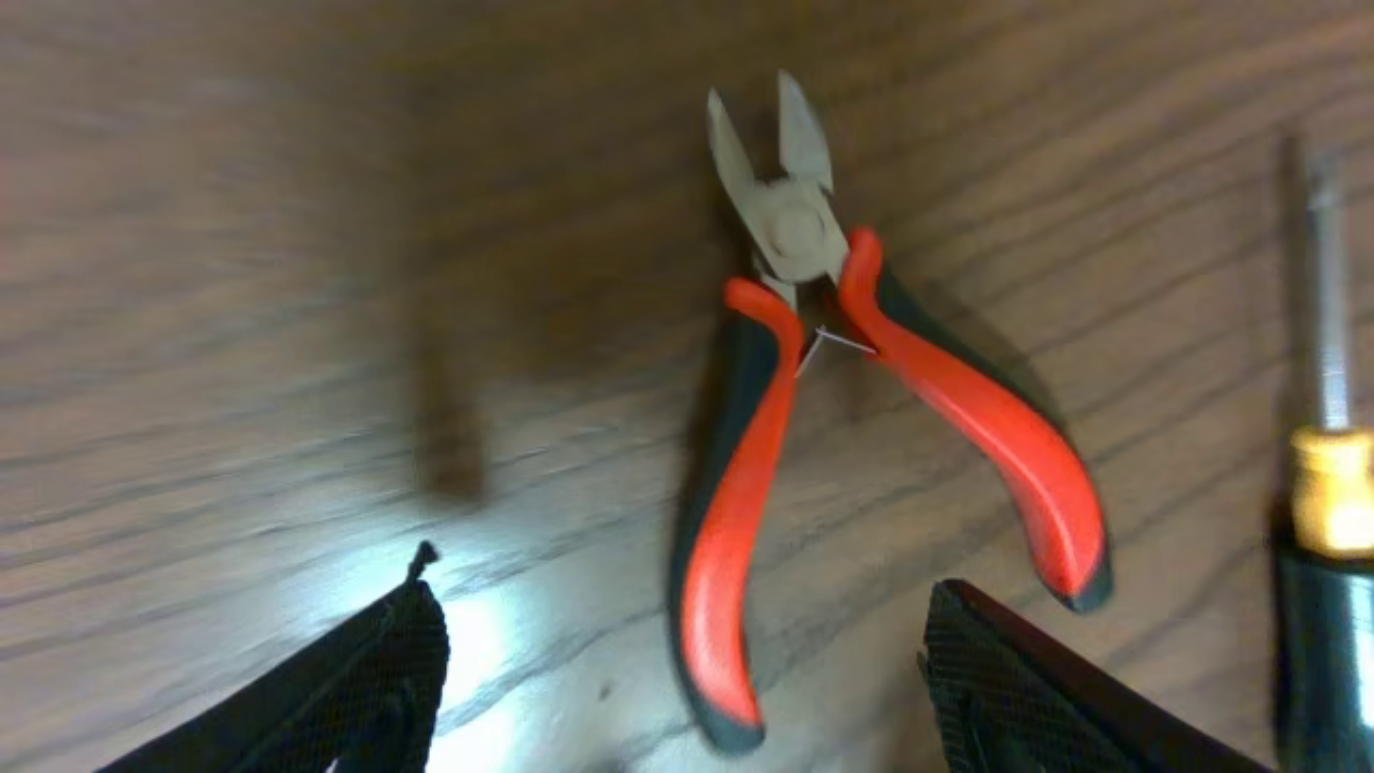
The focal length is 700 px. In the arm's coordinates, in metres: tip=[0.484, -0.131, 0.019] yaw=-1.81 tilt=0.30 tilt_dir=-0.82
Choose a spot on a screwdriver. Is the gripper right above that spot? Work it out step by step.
Screwdriver: pixel (1327, 555)
Going straight down, the gripper lands at: (655, 559)
Error right in the picture ~ 0.125 m
Error up in the picture ~ -0.002 m
Picture right, in the arm's axes = (cos(yaw), sin(yaw)) = (cos(-1.81), sin(-1.81)) = (-0.237, -0.972)
Picture up, in the arm's axes = (-sin(yaw), cos(yaw)) = (0.972, -0.237)
Move = error right * picture right + error up * picture up = 0.125 * (-0.237, -0.972) + (-0.002) * (0.972, -0.237) = (-0.032, -0.121) m
New position = tip + move = (0.484, -0.131) + (-0.032, -0.121) = (0.452, -0.252) m
Length of the move = sqrt((-0.032)**2 + (-0.121)**2) = 0.125 m
Lined up (within 0.02 m)? 0.125 >= 0.02, so no
